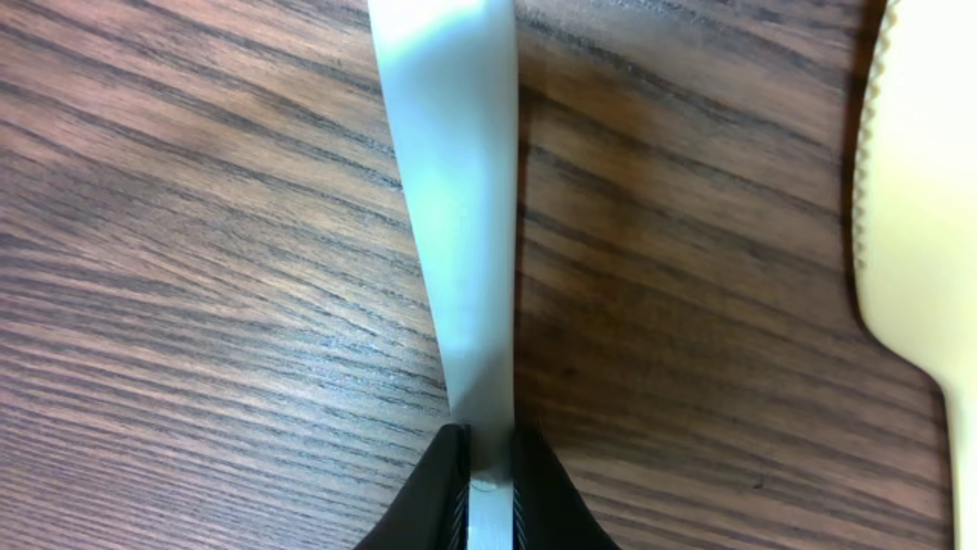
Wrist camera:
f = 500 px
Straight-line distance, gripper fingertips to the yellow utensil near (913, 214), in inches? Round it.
It measures 3 in.
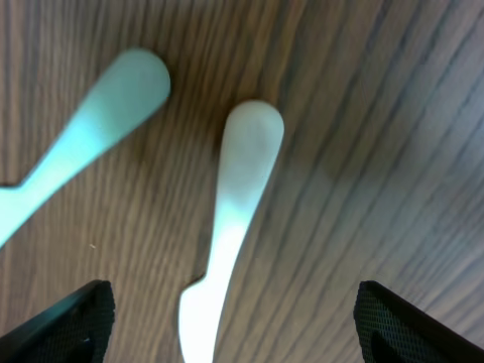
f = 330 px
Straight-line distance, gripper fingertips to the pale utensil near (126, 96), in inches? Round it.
It measures 3 in.
